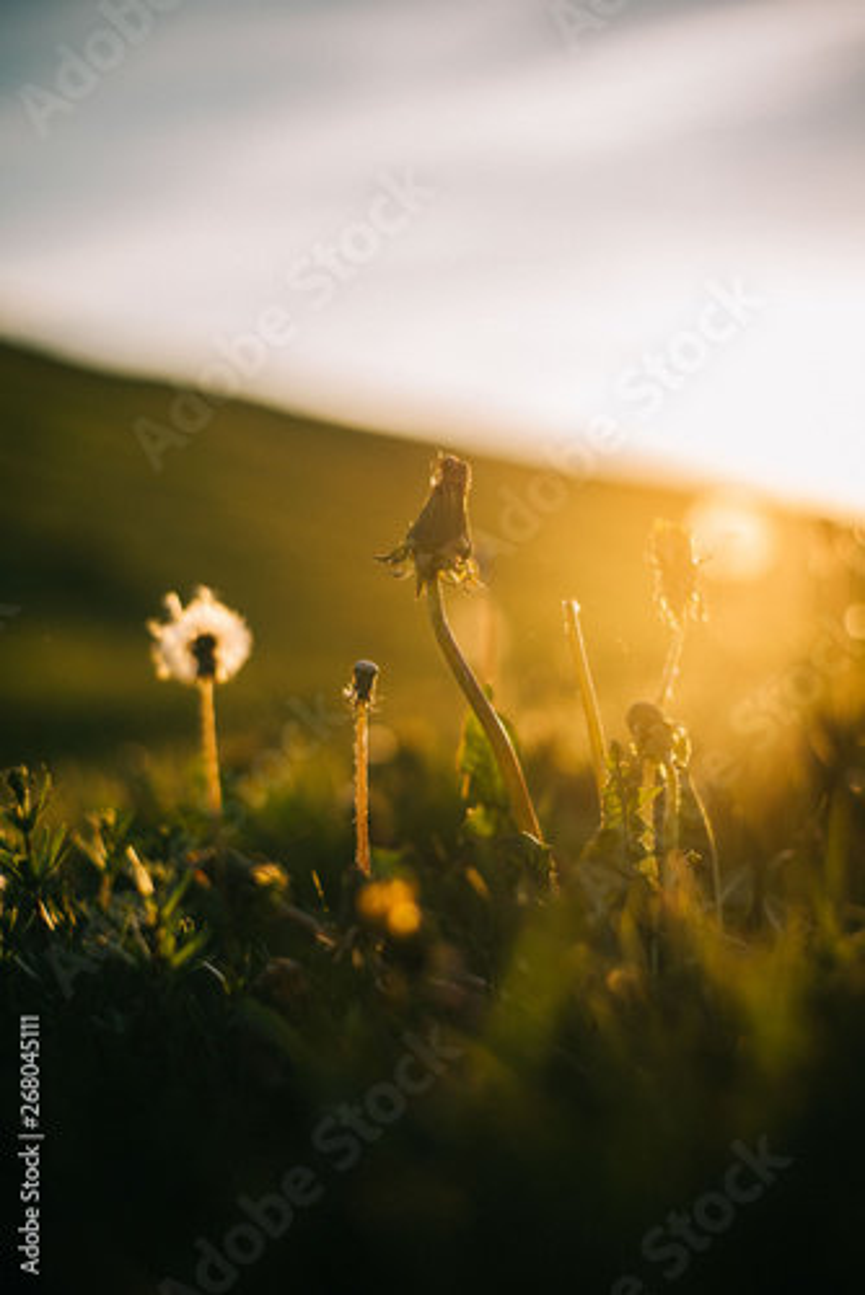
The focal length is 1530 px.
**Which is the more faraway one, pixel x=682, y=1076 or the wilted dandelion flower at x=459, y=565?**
Farther: the wilted dandelion flower at x=459, y=565

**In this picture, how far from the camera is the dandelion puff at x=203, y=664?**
About 0.364m.

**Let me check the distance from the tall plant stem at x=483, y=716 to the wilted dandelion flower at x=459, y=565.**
Looks like 0.034m.

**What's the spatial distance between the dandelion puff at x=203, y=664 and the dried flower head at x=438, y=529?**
Estimated: 0.075m.

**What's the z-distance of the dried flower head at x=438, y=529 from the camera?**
0.323m, roughly.

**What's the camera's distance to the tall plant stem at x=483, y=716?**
Somewhere near 0.335m.

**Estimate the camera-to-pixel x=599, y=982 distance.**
About 0.295m from the camera.

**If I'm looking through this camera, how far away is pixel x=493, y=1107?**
Roughly 0.278m.

